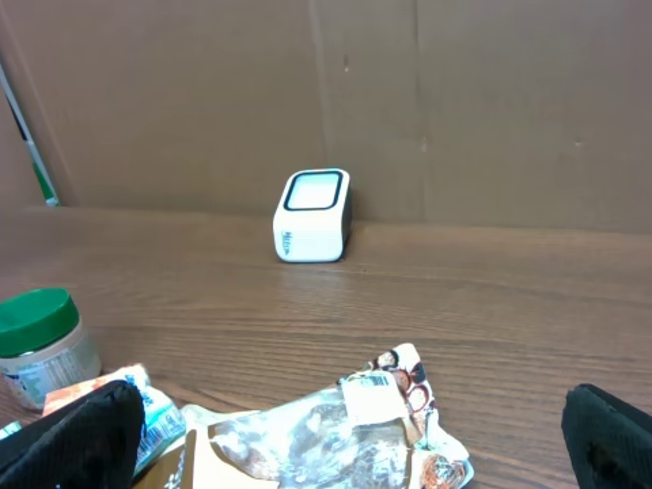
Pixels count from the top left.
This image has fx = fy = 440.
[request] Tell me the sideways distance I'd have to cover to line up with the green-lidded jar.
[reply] About 9.9 inches left.
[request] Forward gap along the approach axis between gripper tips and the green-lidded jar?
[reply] Close to 8.1 inches.
